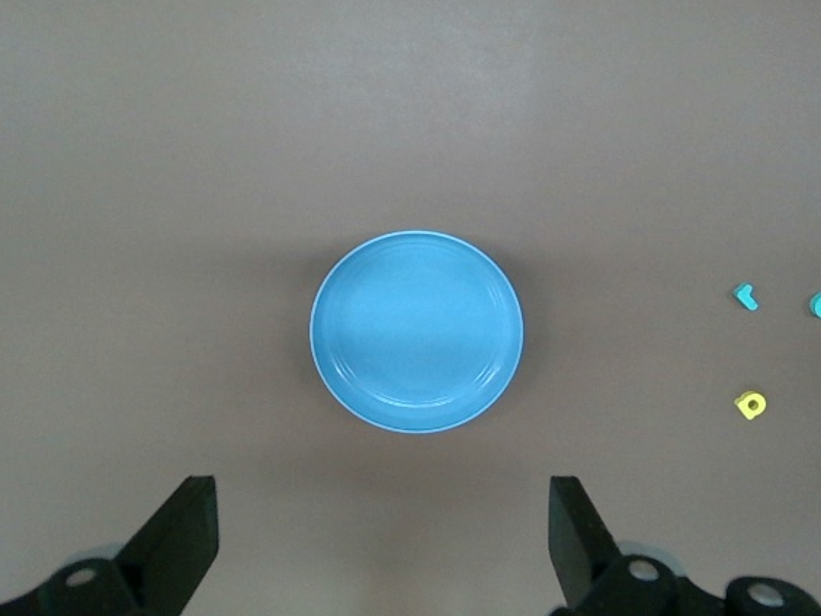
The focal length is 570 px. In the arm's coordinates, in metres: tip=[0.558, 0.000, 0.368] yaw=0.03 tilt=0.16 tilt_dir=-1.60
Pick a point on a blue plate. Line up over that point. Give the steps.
Blue plate: at (416, 331)
Where the gripper would land: (412, 244)
Error right in the picture ≈ 0.002 m
Error up in the picture ≈ -0.086 m
Picture right, in the arm's axes = (cos(yaw), sin(yaw)) = (cos(0.03), sin(0.03)) = (1.000, 0.030)
Picture up, in the arm's axes = (-sin(yaw), cos(yaw)) = (-0.030, 1.000)
Move = error right × picture right + error up × picture up = 0.002 × (1.000, 0.030) + (-0.086) × (-0.030, 1.000) = (0.005, -0.086) m
New position = tip + move = (0.558, 0.000) + (0.005, -0.086) = (0.563, -0.086) m
Distance to move = √(0.005² + (-0.086)²) = 0.086 m
Lined up to begin with (within 0.02 m)? 0.086 ≥ 0.02, so no
